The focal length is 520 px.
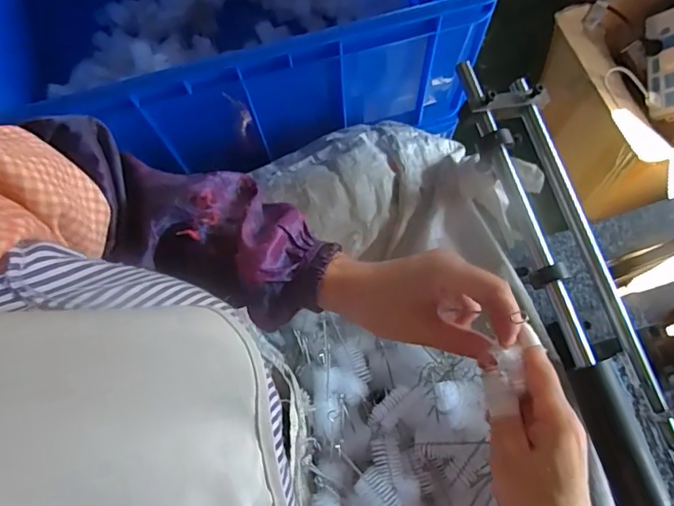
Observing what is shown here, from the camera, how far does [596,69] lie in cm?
110.5

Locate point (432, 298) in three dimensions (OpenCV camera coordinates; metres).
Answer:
(0.064, 0.030, 0.339)

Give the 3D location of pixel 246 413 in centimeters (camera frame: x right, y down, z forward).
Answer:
(-3.9, 7.0, 22.5)

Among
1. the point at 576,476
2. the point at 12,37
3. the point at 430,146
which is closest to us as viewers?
the point at 576,476

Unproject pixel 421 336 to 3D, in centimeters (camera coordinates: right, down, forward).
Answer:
(5.7, 5.6, 34.4)

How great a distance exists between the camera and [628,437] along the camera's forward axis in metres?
0.390

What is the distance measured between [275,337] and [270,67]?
11.35 inches

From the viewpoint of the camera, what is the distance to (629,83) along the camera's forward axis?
3.642ft

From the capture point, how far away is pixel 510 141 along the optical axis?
48.1 cm

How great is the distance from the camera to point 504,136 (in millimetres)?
478

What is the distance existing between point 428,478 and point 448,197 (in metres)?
0.300

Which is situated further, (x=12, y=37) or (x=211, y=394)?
(x=12, y=37)

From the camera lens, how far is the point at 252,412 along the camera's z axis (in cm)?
22.7

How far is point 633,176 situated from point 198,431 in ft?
3.439

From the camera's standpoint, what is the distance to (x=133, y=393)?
0.179 m

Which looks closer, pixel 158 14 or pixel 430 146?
pixel 430 146

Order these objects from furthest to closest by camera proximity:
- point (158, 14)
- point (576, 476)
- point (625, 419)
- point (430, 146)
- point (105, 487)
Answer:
point (158, 14), point (430, 146), point (625, 419), point (576, 476), point (105, 487)

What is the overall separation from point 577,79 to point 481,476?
959mm

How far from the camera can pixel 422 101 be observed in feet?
2.385

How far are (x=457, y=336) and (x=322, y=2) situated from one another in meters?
0.640

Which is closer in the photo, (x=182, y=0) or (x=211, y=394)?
(x=211, y=394)

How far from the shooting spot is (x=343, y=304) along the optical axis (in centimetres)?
36.0

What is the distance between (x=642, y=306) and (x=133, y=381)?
0.549 metres
